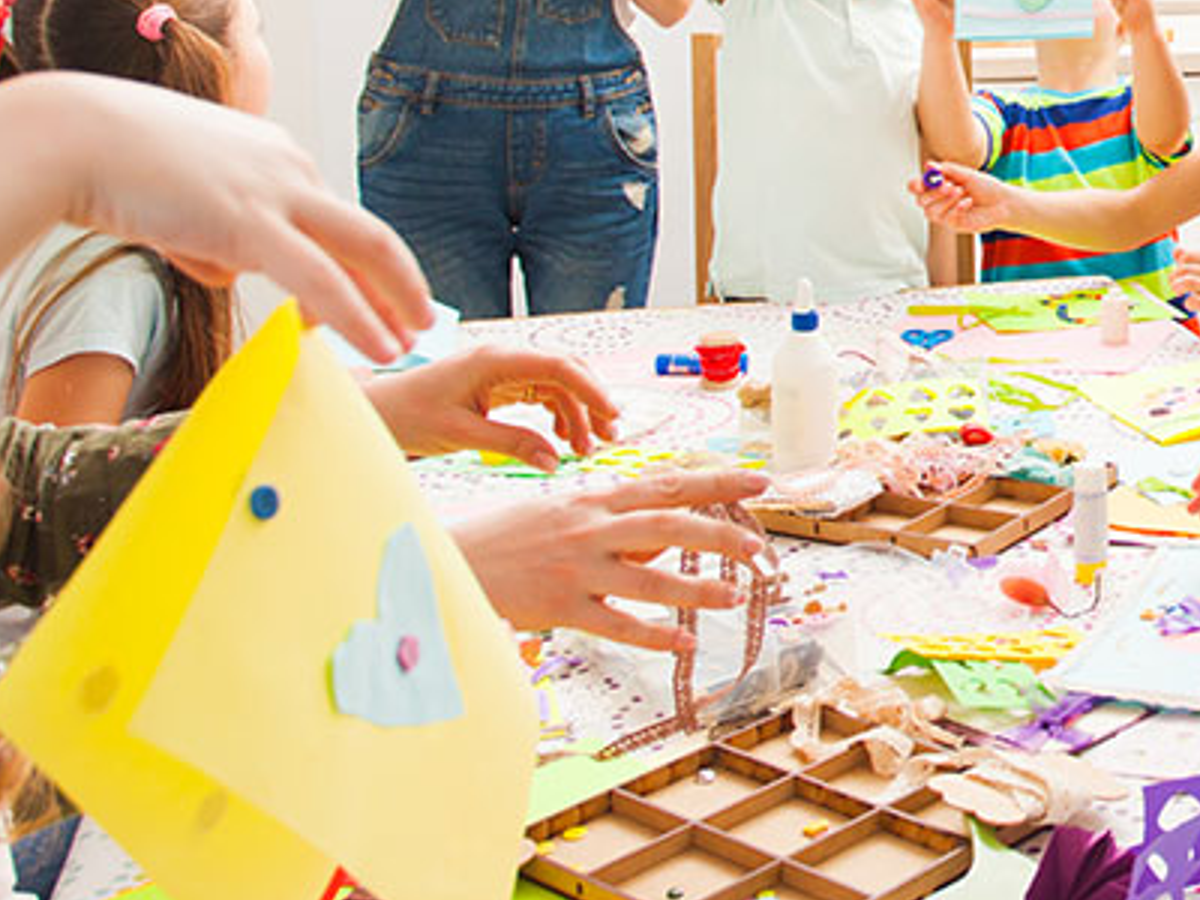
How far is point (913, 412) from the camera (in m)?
1.818
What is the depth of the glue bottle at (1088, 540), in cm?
139.9
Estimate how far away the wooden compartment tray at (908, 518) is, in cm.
152.1
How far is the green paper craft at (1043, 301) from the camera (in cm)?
221.3
